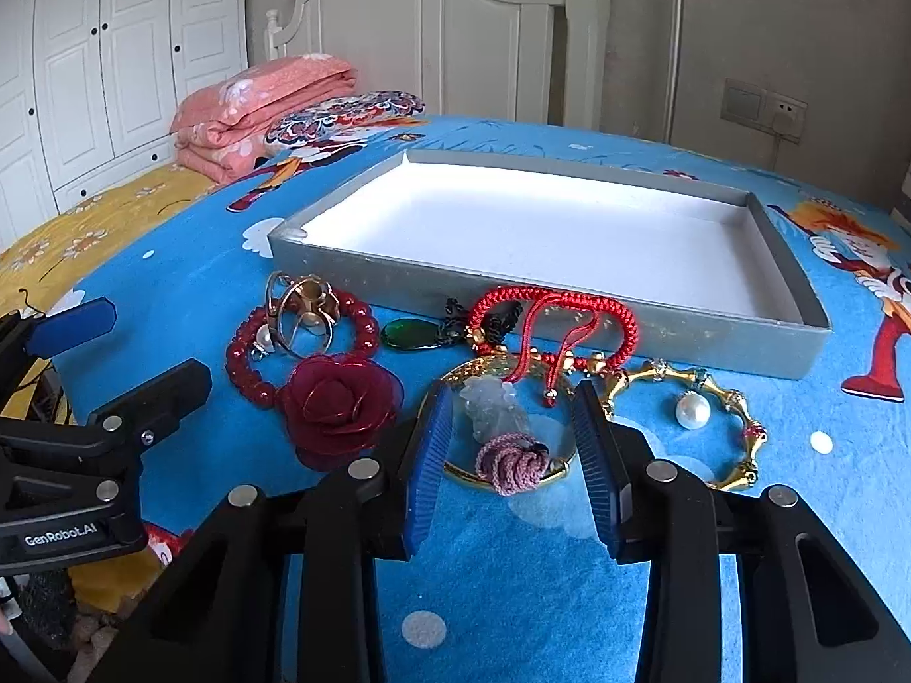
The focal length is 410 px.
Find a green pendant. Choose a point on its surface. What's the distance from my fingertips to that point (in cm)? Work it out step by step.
Where the fingertips would meet: at (514, 406), depth: about 12.9 cm
Green pendant: at (406, 335), depth: about 18.1 cm
Ahead = object depth - fingertip depth = 18.1 - 12.9 = 5.2 cm
Right of the fingertips: about -4.8 cm
Down from the fingertips: about -1.7 cm
Straight-line distance = sqrt(ahead^2 + right^2 + down^2) = sqrt(5.2^2 + (-4.8)^2 + (-1.7)^2) = 7.3 cm
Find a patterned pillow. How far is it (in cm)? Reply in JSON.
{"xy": [317, 122], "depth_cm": 71.4}
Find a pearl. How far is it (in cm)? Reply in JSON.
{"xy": [693, 407], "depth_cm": 14.1}
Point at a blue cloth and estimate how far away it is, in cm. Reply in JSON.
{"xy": [513, 560], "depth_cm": 10.5}
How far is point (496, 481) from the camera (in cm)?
11.4
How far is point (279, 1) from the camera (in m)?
1.30
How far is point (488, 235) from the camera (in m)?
0.26
